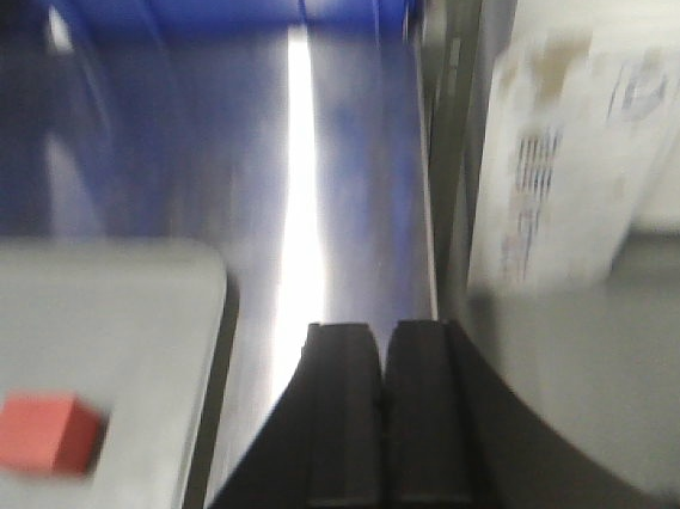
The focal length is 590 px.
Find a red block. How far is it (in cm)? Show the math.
Location: (48, 433)
Edges: (53, 394), (53, 476)
Span in the image = 476 - 394 = 82 px
True span ≈ 3.9 cm
Depth = focal length · true span / span in the image = 590 · 3.9 / 82 = 28.1 cm
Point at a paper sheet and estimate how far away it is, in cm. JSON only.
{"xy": [598, 139], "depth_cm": 94.2}
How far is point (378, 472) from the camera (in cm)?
7.4
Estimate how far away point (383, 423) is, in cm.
8.5
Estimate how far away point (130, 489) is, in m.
0.31
